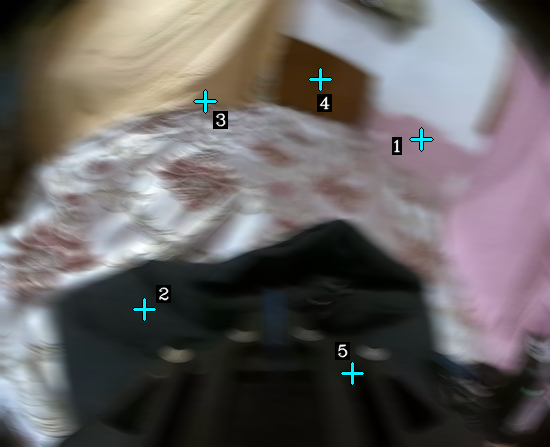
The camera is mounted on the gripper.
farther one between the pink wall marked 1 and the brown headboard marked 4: The brown headboard.
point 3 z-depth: 0.686 m.
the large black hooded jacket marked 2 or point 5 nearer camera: Point 5.
